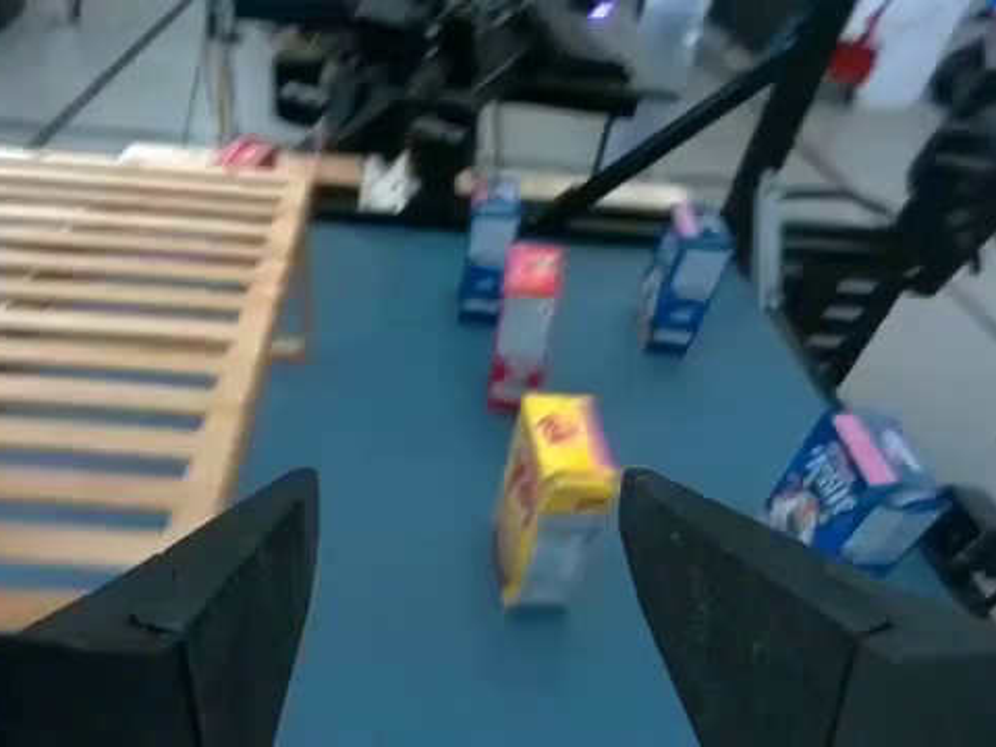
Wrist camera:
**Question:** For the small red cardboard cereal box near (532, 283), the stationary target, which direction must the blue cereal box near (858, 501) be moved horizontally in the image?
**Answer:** left

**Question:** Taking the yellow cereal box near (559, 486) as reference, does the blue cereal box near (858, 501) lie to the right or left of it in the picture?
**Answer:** right

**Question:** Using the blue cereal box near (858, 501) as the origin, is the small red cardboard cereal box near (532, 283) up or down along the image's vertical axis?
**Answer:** up

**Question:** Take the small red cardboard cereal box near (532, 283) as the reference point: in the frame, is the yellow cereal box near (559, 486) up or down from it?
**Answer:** down

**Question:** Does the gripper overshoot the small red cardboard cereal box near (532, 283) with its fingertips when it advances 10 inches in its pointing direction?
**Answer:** no

